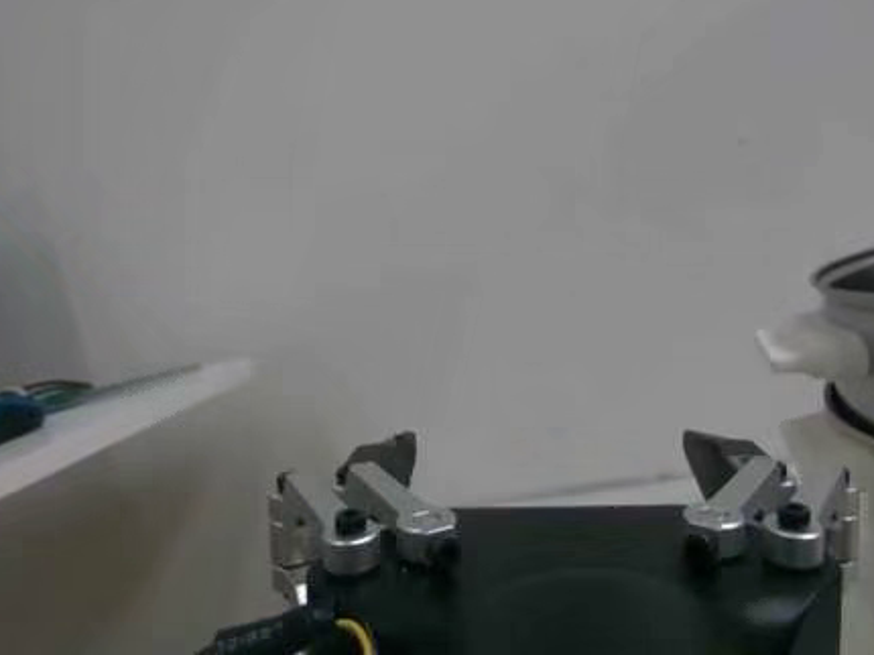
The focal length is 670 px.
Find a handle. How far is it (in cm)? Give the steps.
Position in the image: (809, 346)
Edge pixels: (761, 345), (866, 345)
Span in the image = 866 − 761 = 105 px
True span ≈ 5.3 cm
Distance from the camera = focal length × true span / span in the image = 670 × 5.3 / 105 = 33.8 cm
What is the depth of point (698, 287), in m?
0.673
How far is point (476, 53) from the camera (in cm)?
68.1
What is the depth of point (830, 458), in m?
0.355
